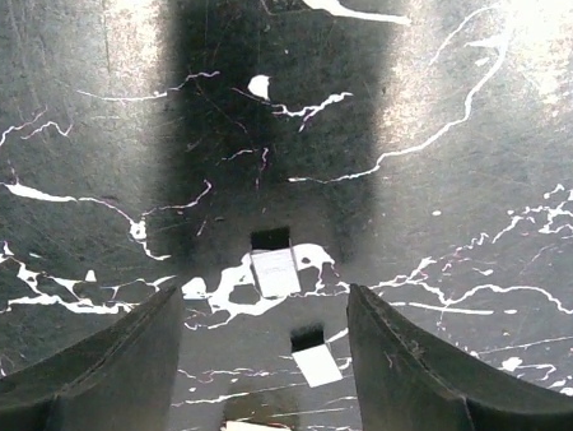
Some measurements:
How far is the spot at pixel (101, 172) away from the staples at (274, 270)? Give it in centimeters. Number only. 5.8
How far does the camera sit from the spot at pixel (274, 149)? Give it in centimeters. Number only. 13.8
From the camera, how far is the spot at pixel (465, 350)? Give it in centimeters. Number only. 17.9
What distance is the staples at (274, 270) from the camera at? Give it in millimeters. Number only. 152
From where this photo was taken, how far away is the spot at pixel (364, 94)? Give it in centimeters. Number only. 13.0
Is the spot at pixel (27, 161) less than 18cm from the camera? Yes.
